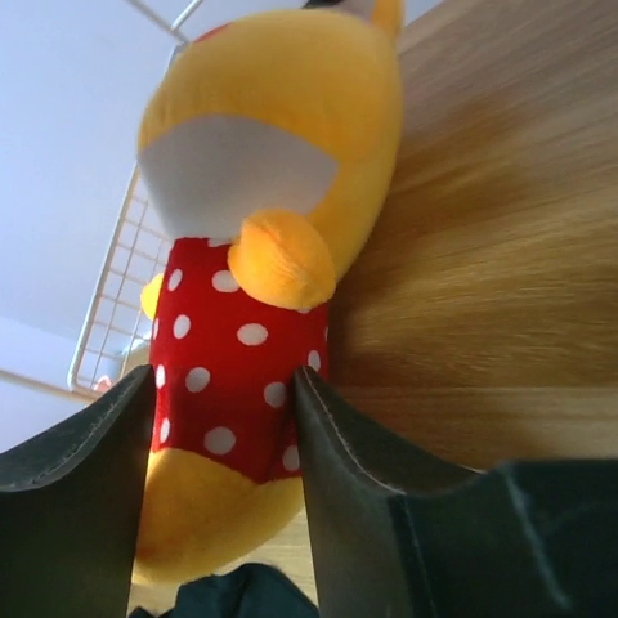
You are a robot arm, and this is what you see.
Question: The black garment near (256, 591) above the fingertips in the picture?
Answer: no

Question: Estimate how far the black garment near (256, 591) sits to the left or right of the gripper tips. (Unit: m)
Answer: right: 0.019

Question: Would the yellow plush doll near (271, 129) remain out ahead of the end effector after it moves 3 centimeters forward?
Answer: yes

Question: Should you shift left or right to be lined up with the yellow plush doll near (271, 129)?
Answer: right

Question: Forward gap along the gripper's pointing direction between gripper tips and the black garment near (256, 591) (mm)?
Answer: 29

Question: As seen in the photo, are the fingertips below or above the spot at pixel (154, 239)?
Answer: below

